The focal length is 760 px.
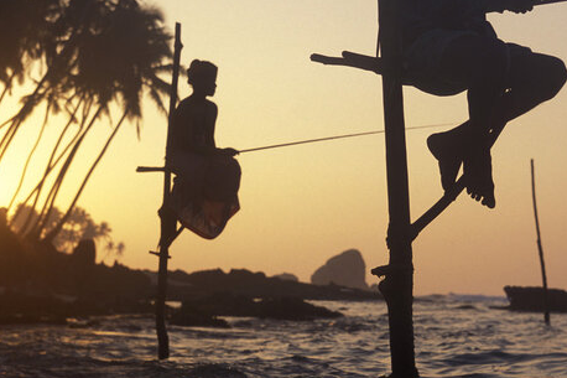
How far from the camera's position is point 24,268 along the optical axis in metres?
35.4

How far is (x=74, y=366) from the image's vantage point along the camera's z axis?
13.3 meters

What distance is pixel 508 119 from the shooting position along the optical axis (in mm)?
4668

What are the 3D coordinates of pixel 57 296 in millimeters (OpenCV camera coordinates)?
(-10047, 4792, 34242)

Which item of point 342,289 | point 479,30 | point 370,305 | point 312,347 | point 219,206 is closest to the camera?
point 479,30

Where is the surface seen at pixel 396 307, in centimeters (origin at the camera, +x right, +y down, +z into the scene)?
(72, 76, 481)

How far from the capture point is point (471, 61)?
4341mm

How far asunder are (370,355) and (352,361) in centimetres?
172

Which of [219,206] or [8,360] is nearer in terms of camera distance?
[219,206]

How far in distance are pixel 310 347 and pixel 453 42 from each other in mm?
16167

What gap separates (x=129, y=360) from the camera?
14.8 m

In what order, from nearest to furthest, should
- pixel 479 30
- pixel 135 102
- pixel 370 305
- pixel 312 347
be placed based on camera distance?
pixel 479 30
pixel 312 347
pixel 135 102
pixel 370 305

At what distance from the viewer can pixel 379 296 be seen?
7409 centimetres

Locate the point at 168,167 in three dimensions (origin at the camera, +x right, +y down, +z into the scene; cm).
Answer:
(-148, -27, 988)

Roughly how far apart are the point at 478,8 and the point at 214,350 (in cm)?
1453

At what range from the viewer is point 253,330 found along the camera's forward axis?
25.6 m

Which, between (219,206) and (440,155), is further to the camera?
(219,206)

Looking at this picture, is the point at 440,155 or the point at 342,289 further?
the point at 342,289

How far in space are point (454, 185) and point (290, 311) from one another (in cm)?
2983

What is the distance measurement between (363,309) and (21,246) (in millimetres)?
21388

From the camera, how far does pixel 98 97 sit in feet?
128

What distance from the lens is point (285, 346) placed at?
19732 mm

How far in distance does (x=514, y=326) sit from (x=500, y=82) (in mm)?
29247
